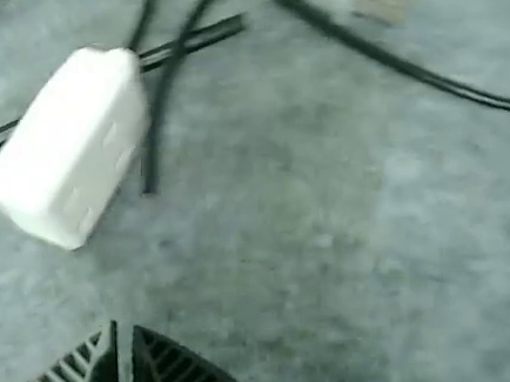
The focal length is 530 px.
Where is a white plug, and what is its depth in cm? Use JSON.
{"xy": [55, 175], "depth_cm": 13.2}
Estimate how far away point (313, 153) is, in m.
0.157
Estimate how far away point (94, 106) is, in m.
0.137
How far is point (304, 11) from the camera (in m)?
0.165
